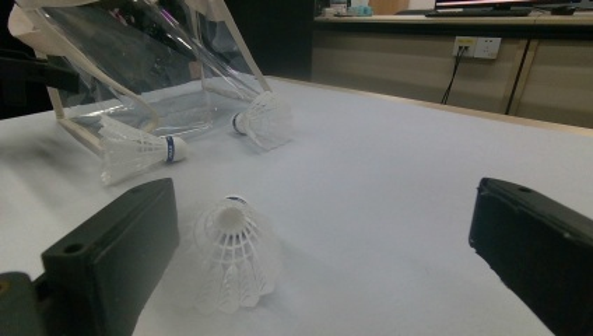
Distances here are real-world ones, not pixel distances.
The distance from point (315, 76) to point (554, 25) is 1110 millimetres.
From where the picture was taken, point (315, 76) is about 1844 millimetres away.
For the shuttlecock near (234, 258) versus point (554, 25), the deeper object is point (554, 25).
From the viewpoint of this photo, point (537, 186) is 252 millimetres away.
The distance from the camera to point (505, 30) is 1183 millimetres.
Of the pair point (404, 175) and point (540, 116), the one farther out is point (540, 116).
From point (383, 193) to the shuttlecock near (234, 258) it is 133 millimetres.
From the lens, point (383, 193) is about 253 millimetres away.
